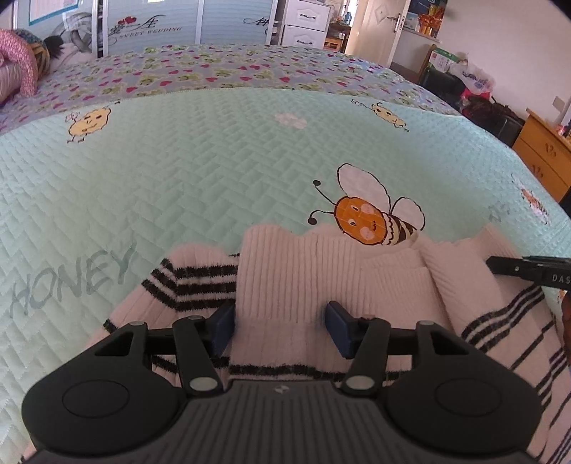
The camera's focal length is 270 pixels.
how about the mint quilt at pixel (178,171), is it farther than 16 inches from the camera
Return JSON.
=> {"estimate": false}
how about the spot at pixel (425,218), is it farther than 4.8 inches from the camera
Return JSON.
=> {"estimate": true}
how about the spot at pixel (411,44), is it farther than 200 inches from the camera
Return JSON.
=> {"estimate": false}
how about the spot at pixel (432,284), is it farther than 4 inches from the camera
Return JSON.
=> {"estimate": true}
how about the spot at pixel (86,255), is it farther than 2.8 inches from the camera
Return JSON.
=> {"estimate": true}
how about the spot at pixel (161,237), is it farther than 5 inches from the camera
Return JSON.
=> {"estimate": true}
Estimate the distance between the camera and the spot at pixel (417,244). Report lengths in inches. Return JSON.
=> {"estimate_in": 9.0}
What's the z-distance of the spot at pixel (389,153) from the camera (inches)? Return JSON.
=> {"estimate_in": 14.7}
